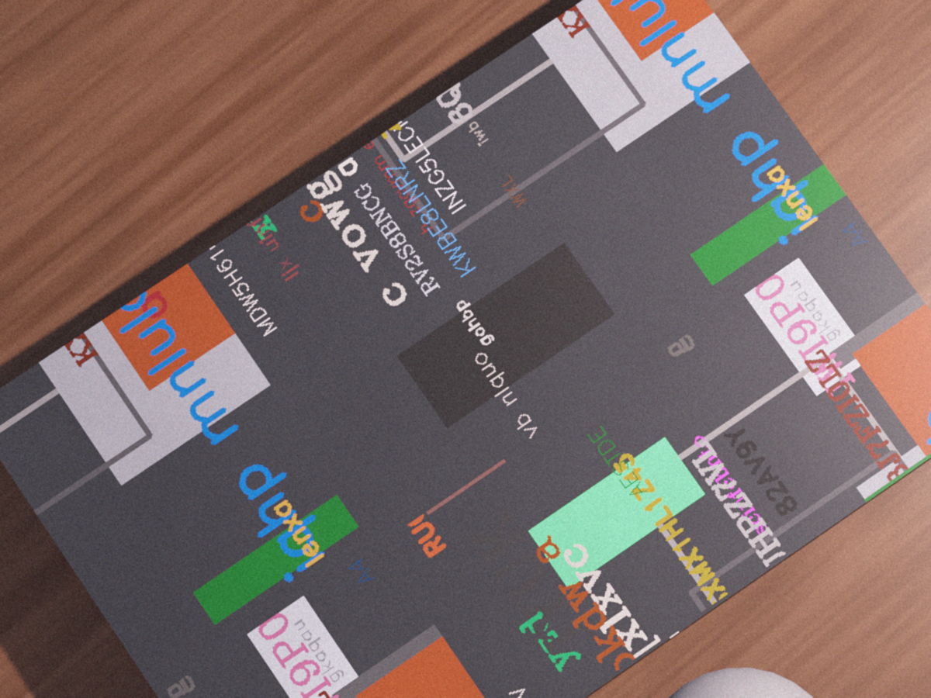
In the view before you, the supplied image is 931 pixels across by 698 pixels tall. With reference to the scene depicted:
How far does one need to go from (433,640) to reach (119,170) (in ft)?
0.57

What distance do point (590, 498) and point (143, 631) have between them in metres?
0.13

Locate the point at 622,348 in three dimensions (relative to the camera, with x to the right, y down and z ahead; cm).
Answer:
(4.5, 0.0, 80.9)

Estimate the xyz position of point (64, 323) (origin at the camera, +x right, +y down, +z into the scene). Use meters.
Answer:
(-0.119, -0.007, 0.840)

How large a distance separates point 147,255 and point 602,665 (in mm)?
183

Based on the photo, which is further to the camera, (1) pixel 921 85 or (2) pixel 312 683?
(1) pixel 921 85

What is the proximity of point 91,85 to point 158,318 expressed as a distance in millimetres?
85

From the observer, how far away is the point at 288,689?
79.3 cm

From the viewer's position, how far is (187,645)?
79.5cm

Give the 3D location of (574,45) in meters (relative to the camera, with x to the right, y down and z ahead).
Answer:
(0.032, -0.088, 0.824)

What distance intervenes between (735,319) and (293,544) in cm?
14.1

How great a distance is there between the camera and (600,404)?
0.81 meters

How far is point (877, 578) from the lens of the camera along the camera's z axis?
827 mm

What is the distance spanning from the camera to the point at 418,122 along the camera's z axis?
0.82 metres

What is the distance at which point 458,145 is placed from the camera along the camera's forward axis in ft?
2.69

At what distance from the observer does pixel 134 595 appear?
797 millimetres

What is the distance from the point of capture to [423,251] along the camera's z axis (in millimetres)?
814

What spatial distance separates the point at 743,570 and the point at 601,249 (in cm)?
10.0

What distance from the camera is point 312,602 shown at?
2.614ft
